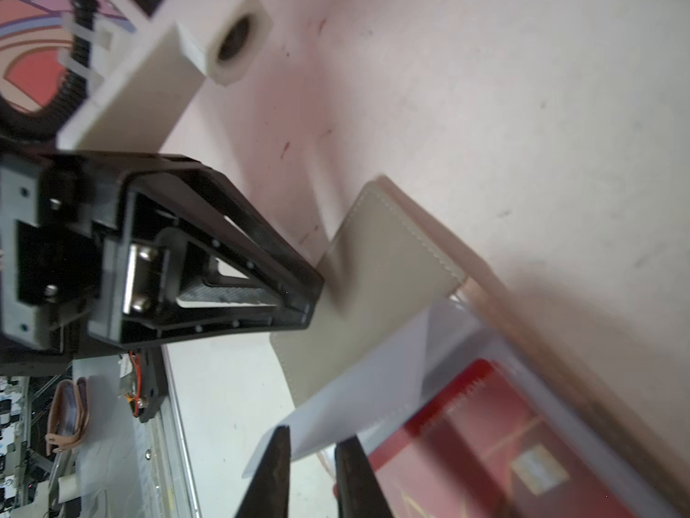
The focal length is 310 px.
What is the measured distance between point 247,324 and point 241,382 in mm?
94

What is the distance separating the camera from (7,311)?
0.306 feet

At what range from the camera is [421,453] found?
10.4cm

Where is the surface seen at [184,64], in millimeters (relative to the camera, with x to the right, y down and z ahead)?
(-63, -70, 116)

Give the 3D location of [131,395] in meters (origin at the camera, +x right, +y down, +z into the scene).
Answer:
(-0.237, 0.142, 0.318)

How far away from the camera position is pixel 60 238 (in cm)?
10.1

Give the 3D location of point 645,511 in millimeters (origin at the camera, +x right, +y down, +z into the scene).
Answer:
(66, 52, 75)

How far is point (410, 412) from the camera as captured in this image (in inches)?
4.44

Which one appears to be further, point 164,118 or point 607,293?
point 164,118

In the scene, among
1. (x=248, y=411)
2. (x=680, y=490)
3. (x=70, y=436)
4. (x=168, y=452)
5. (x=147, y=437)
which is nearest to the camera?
(x=680, y=490)

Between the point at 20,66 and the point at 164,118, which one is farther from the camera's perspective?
the point at 20,66

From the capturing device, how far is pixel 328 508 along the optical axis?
0.479ft

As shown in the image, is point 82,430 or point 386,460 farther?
point 82,430

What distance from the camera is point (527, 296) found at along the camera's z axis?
99 millimetres

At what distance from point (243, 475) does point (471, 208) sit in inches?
7.43

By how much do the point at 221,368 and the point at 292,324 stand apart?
127 millimetres

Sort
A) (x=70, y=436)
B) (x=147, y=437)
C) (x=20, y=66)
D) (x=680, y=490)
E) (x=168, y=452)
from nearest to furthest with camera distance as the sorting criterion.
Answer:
1. (x=680, y=490)
2. (x=168, y=452)
3. (x=147, y=437)
4. (x=20, y=66)
5. (x=70, y=436)

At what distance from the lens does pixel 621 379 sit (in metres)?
0.085

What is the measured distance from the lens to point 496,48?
108 mm

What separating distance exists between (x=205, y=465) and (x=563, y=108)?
0.945 ft

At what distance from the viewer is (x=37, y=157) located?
85 millimetres

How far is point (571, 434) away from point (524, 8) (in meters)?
0.115

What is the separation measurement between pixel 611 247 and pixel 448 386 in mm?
55
